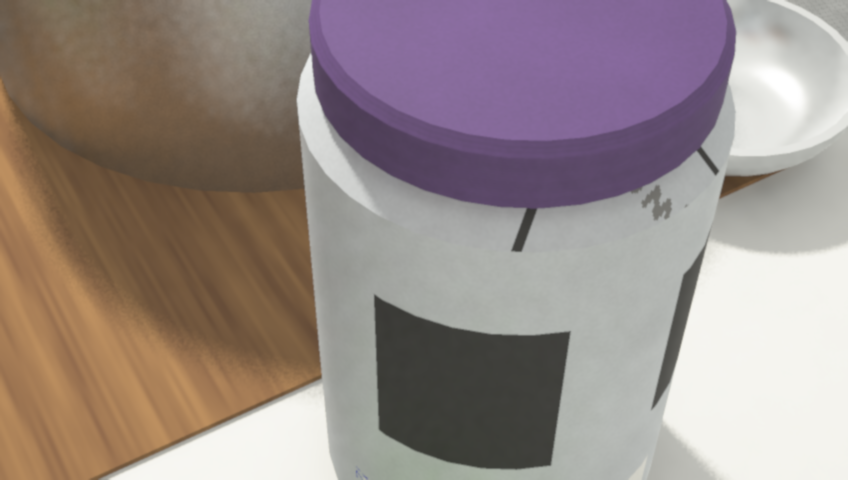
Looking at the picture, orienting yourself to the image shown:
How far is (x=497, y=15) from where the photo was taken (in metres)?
0.213

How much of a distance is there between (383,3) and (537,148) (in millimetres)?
44

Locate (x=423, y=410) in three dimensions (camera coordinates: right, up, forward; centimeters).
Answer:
(0.0, -3.4, 24.1)

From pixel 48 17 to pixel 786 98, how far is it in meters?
0.231

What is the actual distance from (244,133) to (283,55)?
1.22 inches

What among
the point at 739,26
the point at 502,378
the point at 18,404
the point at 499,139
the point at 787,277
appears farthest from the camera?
the point at 739,26

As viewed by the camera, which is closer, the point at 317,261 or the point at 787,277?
the point at 317,261

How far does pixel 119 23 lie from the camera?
1.084 ft

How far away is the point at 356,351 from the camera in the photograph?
0.796 ft

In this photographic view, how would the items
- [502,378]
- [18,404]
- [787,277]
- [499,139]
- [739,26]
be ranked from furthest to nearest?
1. [739,26]
2. [787,277]
3. [18,404]
4. [502,378]
5. [499,139]

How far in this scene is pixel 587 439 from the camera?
9.73 inches

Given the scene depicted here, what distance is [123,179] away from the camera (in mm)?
377

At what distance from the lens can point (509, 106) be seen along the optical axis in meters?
0.197

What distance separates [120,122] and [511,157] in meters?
0.200

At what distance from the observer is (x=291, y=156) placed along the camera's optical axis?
364 mm

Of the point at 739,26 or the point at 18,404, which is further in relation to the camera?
the point at 739,26

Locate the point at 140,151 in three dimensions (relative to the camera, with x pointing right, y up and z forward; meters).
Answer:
(-0.085, 0.027, 0.367)

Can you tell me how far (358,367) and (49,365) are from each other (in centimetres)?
12.0

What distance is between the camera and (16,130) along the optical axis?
392 millimetres

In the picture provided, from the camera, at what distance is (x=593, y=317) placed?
0.713 ft

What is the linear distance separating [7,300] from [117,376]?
44 millimetres

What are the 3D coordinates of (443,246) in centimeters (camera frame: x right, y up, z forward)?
(0.3, -0.1, 20.4)

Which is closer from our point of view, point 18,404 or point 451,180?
point 451,180
